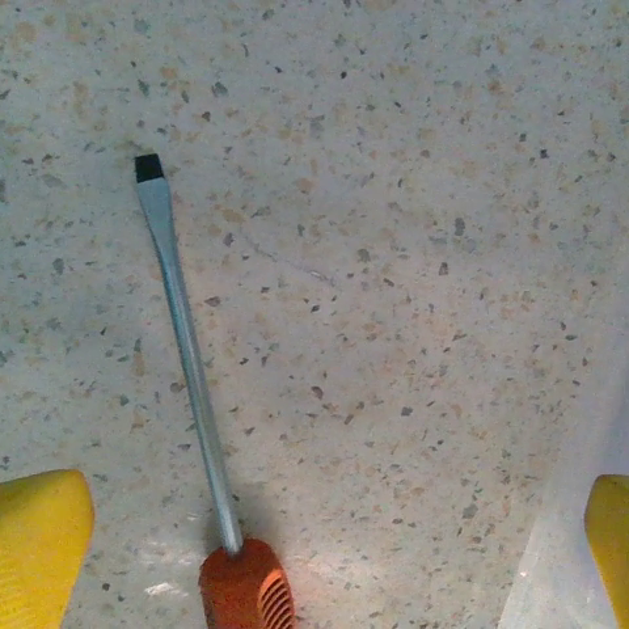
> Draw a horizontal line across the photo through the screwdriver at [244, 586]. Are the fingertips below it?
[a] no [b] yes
a
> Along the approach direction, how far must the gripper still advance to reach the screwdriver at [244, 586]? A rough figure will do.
10mm.
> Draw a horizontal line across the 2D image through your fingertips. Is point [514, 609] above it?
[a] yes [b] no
b
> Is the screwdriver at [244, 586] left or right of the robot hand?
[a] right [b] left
b
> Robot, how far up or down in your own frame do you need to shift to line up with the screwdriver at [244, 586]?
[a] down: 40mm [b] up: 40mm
a
